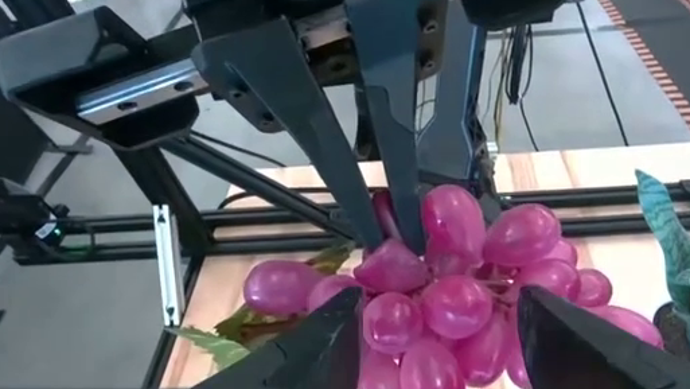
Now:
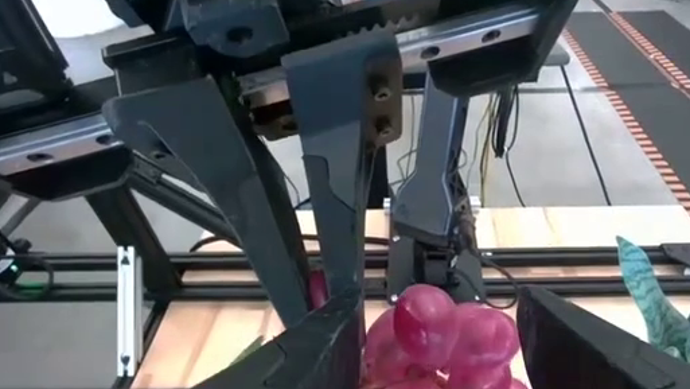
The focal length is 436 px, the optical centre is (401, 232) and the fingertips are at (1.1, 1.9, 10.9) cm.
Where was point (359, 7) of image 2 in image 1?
out of view
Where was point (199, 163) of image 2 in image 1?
[275, 98]
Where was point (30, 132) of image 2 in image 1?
[119, 83]
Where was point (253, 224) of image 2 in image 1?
[326, 151]
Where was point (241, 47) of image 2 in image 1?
out of view
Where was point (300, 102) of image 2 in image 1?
[360, 37]
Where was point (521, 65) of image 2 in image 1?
out of view
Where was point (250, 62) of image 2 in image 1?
[309, 4]
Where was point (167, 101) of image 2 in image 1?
[248, 42]
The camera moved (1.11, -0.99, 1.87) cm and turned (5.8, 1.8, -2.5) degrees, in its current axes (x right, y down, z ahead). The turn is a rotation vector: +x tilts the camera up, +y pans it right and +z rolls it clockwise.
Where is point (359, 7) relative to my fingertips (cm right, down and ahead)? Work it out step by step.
Same point in image 1: out of view, so can't triangulate
Depth ≈ 12.1 cm
Right of the camera = (x − centre x) × depth ÷ focal length = (359 − 401) × 12.1 ÷ 436 = -1.2 cm
Down from the camera = (y − centre y) × depth ÷ focal length = (7 − 232) × 12.1 ÷ 436 = -6.2 cm
From the fingertips = (right, down, depth) − fingertips = (-1.2, -6.2, 12.1) − (1.1, 1.9, 10.9) = (-2.3, -8.1, 1.2) cm
Would closing now pinch that exact spot? no
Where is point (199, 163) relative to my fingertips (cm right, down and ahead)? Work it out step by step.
Same point in image 1: (275, 98)
Lens distortion: small
Without the rotation = (275, 98) rotated by (-5.8, -1.8, 2.5) degrees = (268, 138)
Parallax in x = 268 − 199 = 69 px
Pixels from centre = 268 − 401 = -133 px
Depth = (focal length × move right − pixels from centre × move ahead) ÷ parallax = (436 × 1.11 − (-133) × 1.87) ÷ 69 = (483.96 − (-248.71)) ÷ 69 = 732.67 ÷ 69 = 10.6 cm
Right of the camera = (x − centre x) × depth ÷ focal length = (199 − 401) × 10.6 ÷ 436 = -4.9 cm
Down from the camera = (y − centre y) × depth ÷ focal length = (163 − 232) × 10.6 ÷ 436 = -1.7 cm
From the fingertips = (right, down, depth) − fingertips = (-4.9, -1.7, 10.6) − (1.1, 1.9, 10.9) = (-6.0, -3.6, -0.3) cm
Would closing now pinch that exact spot? no
